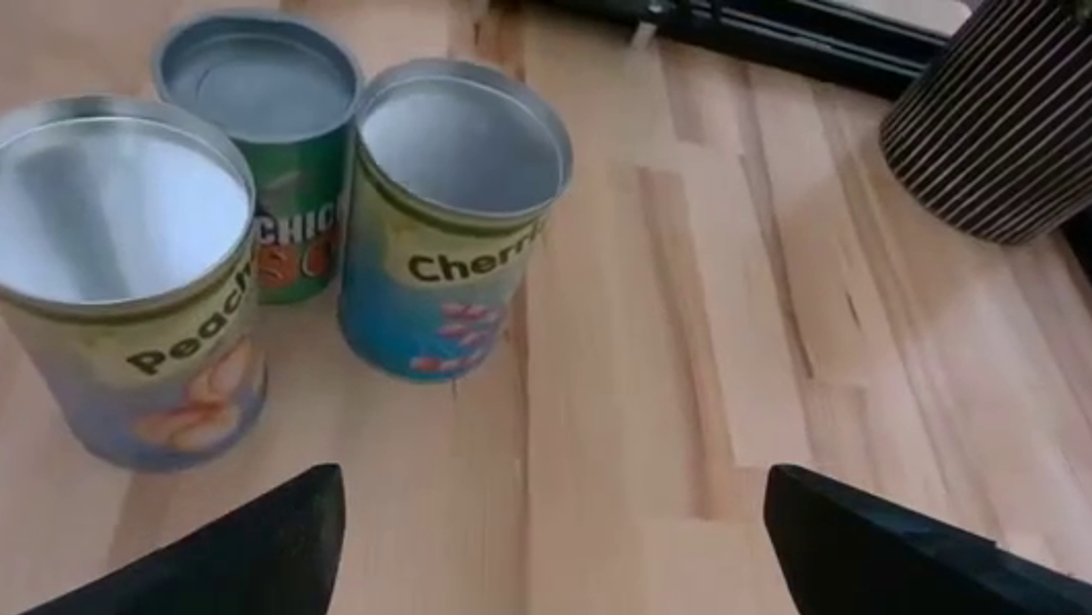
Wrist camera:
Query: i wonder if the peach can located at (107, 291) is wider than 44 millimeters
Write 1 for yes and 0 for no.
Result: 1
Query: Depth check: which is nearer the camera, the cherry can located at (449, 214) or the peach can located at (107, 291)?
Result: peach can
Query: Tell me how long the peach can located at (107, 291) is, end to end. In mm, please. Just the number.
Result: 115
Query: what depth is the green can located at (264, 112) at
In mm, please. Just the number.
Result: 212
